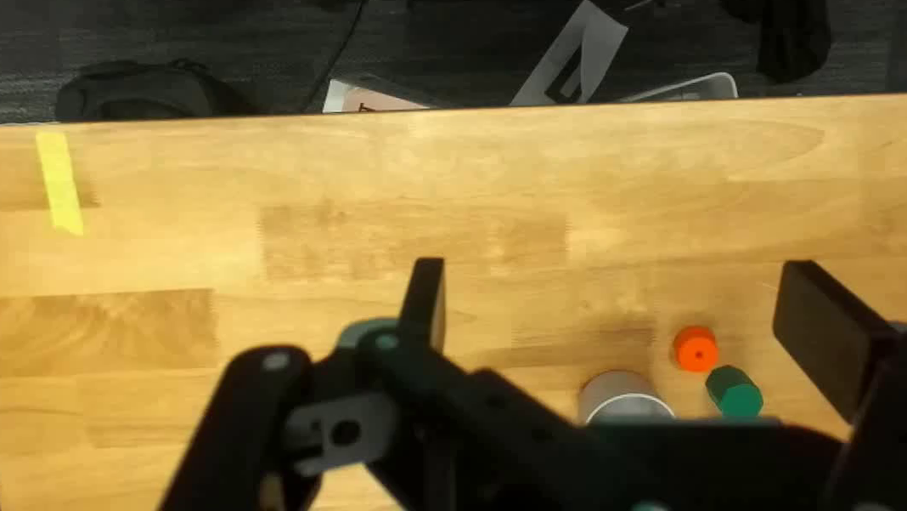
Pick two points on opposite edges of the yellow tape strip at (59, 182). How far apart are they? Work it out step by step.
True span ≈ 8.7 cm
Edges: (49, 131), (69, 233)
Span in the image = √((69 - 49)² + (233 - 131)²) = 104 px
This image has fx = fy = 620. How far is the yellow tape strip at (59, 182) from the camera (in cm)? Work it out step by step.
Depth = focal length × true span / span in the image = 620 × 8.7 / 104 = 51.9 cm
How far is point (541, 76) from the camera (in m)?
1.32
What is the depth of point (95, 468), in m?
0.59
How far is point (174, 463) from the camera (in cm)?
58.7
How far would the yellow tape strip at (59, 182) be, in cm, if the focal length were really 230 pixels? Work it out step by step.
Depth = focal length × true span / span in the image = 230 × 8.7 / 104 = 19.2 cm
